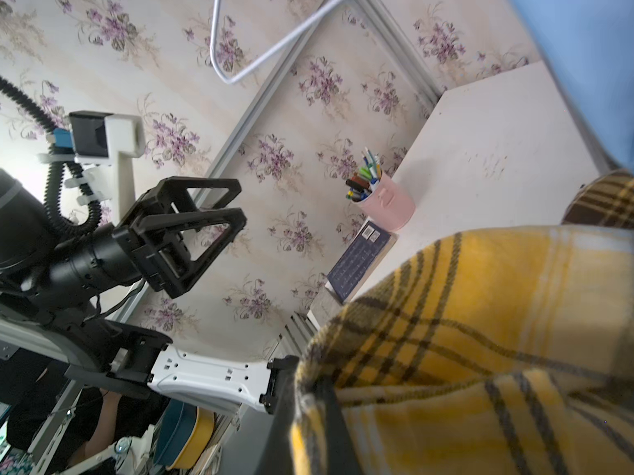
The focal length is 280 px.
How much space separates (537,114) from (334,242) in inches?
20.23

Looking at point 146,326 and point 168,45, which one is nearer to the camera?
point 168,45

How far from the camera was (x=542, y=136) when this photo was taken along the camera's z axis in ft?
1.568

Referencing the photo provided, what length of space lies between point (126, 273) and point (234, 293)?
1.650 feet

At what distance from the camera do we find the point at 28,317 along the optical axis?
0.271 m

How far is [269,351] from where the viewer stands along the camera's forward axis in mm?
798

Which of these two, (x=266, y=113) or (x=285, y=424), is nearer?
(x=285, y=424)

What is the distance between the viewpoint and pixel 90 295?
261mm

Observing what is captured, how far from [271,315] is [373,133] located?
0.568 metres

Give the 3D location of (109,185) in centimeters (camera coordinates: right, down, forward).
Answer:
(-17.4, -4.0, 22.4)

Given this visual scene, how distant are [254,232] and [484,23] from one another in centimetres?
68.8

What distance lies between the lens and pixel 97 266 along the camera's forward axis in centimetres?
24.0

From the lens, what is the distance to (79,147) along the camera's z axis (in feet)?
0.688

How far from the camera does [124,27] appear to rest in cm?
54.2

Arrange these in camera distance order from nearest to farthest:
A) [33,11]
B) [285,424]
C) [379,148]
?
[285,424]
[33,11]
[379,148]

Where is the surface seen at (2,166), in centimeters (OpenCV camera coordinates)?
(-60.5, -12.8, 50.6)

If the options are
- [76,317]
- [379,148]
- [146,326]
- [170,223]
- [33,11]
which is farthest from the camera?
[379,148]

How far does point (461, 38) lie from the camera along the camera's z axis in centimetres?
66.5

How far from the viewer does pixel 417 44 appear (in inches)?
29.37

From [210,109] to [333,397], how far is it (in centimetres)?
68.5

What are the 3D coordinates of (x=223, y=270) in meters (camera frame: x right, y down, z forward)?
(-0.245, 0.081, 0.713)

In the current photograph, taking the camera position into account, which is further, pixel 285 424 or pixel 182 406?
pixel 182 406

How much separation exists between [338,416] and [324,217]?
72.6cm
